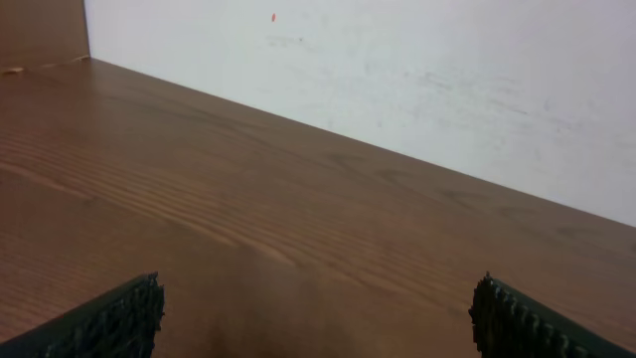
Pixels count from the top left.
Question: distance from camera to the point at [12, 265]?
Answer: Approx. 24.6 cm

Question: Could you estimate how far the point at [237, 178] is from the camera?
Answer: Approx. 41.5 cm

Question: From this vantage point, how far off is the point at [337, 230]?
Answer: Approx. 38.1 cm

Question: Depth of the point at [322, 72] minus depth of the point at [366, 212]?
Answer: Approx. 14.4 cm

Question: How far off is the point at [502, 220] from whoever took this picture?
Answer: Approx. 50.3 cm

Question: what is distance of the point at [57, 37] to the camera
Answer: Approx. 55.5 cm

